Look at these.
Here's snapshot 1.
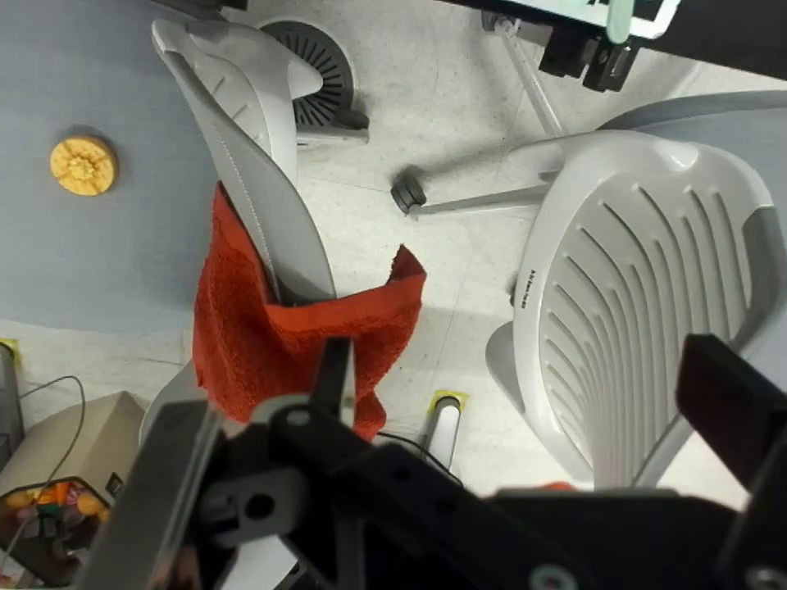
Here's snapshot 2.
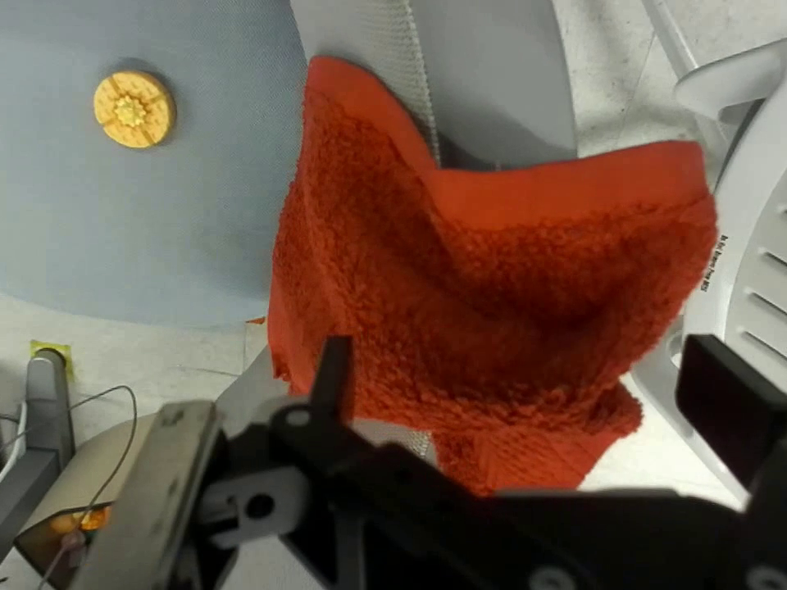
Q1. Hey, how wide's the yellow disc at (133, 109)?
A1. 7.7 cm

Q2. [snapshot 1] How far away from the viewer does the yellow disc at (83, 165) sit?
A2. 72.9 cm

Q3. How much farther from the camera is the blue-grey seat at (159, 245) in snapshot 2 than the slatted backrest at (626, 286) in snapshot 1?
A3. 9.4 cm

